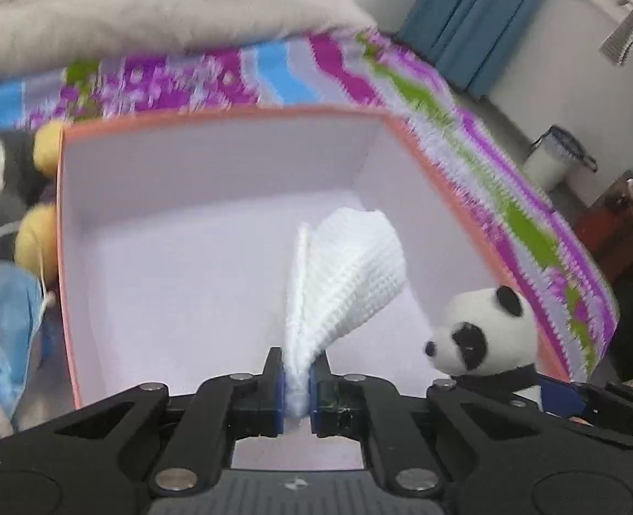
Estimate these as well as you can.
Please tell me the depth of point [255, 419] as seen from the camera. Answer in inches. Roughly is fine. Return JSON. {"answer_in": 4}
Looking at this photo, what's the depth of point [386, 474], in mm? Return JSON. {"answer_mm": 61}
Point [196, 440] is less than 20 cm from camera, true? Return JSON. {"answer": true}
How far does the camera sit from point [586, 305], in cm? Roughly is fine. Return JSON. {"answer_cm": 51}
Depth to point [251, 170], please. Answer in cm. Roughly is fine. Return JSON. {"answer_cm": 38}
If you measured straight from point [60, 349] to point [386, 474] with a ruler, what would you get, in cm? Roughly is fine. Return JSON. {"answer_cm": 27}
